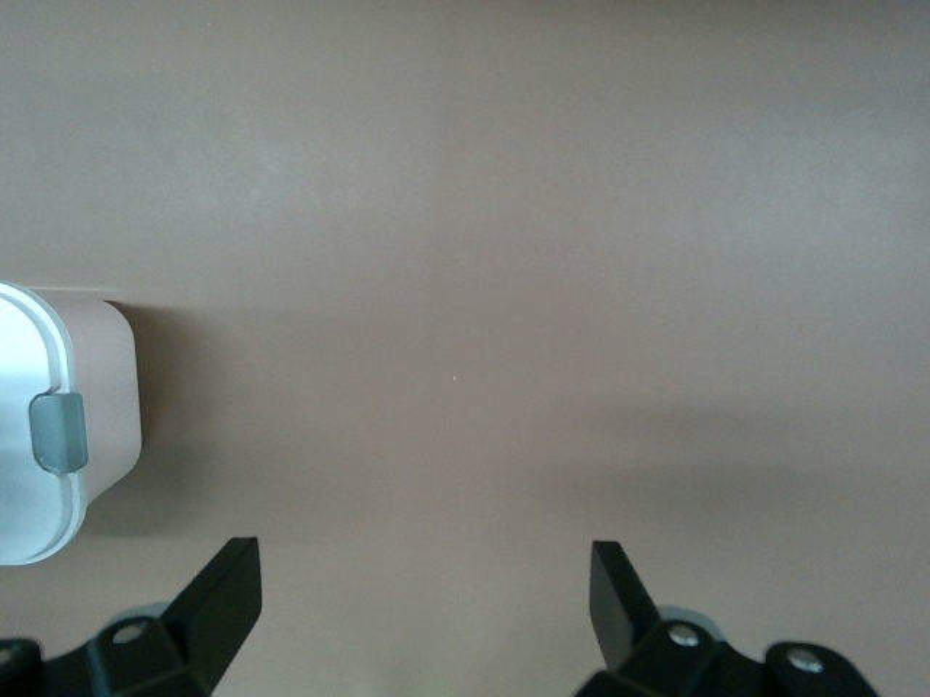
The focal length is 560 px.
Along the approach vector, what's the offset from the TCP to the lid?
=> Roughly 28.0 centimeters.
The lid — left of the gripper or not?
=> Yes.
